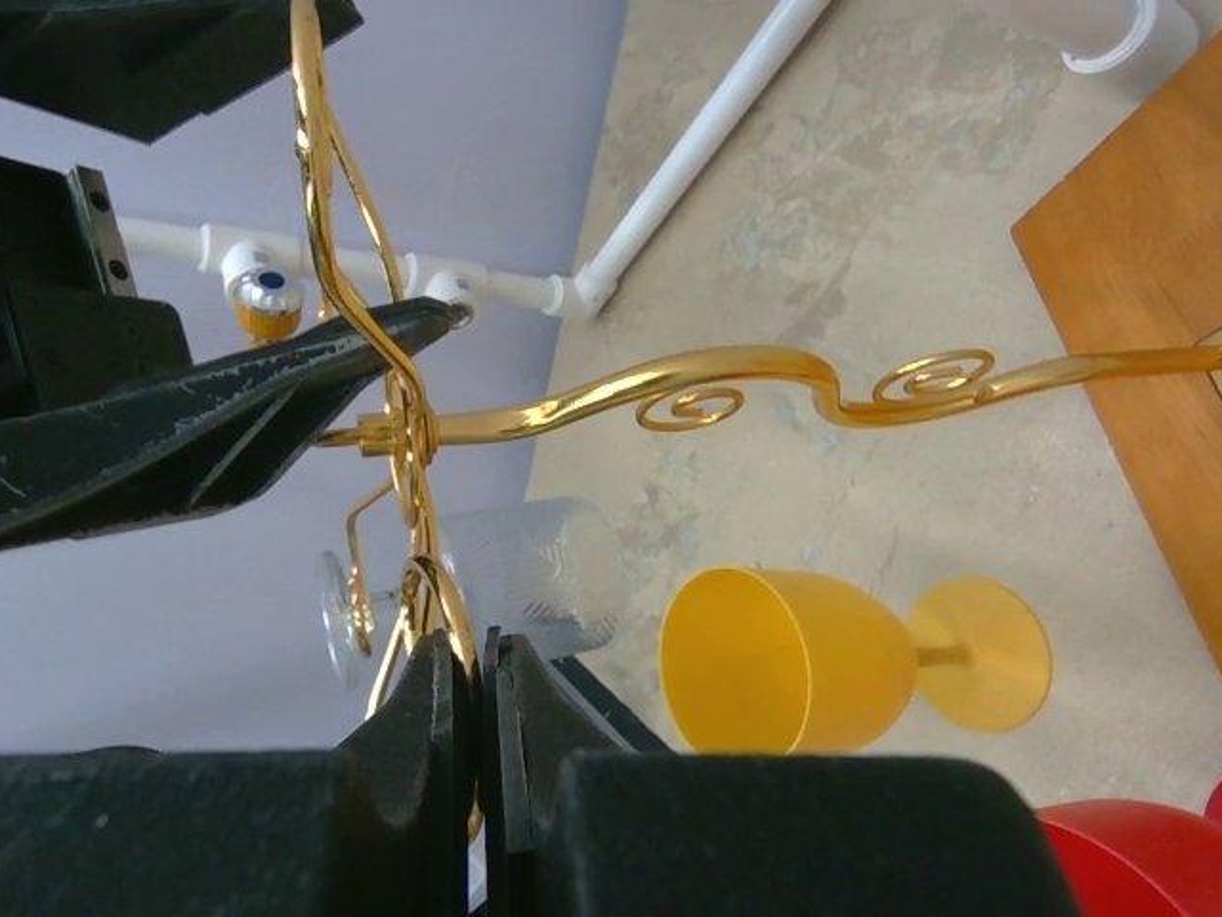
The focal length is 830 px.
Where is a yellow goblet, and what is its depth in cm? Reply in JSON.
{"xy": [823, 658], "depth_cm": 30.3}
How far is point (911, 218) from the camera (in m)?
0.448
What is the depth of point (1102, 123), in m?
0.365
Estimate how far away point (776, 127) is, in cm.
53.8
